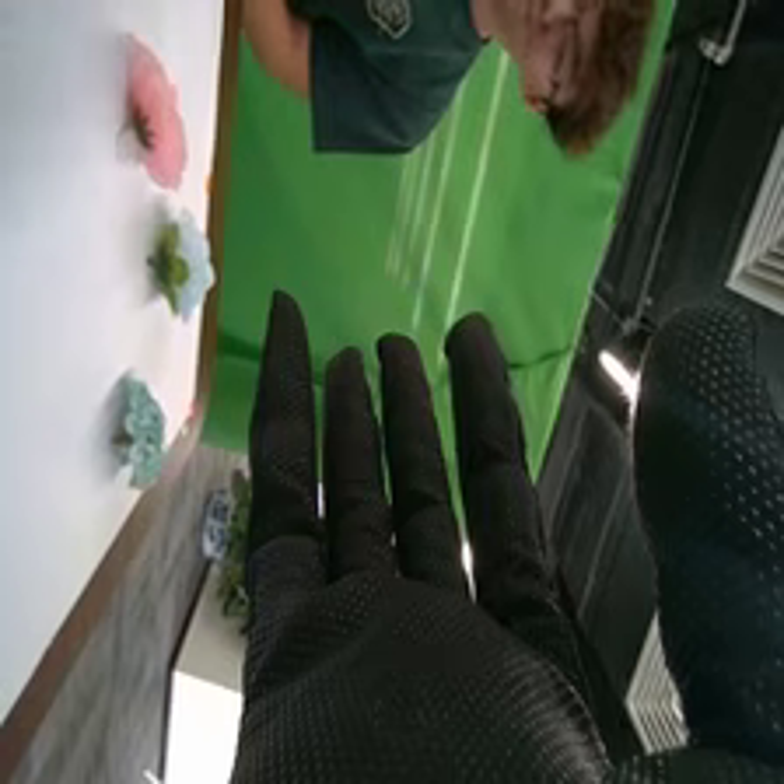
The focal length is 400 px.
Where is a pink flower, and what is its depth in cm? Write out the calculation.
Location: (152, 117)
Edge pixels: (132, 115), (177, 107)
Size in the image = √((177 − 132)² + (115 − 107)²) = 46 px
Physical size ≈ 2.6 cm
Depth = focal length × physical size / size in the image = 400 × 2.6 / 46 = 22.6 cm
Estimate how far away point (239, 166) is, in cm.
130.1
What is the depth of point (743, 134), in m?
1.964
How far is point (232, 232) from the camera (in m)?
1.337
